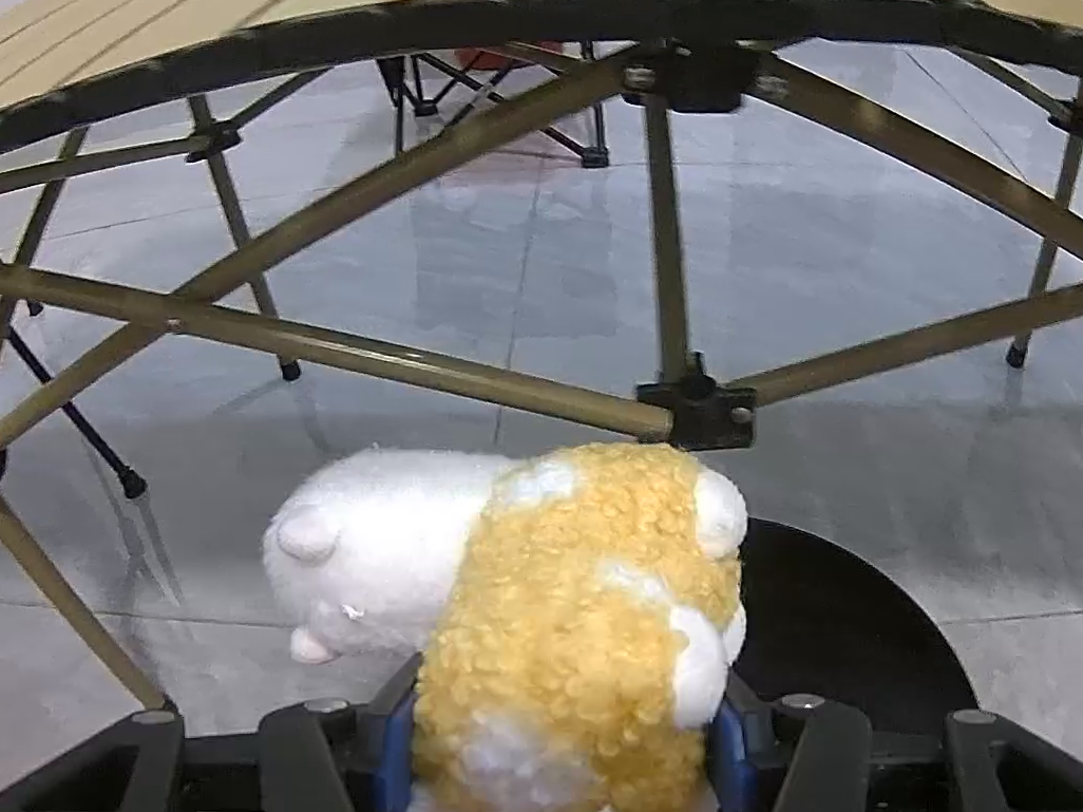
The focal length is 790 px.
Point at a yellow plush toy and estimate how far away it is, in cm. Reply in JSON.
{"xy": [585, 640], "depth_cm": 11.5}
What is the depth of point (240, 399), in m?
0.832
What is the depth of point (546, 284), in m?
0.922
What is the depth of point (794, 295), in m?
0.880
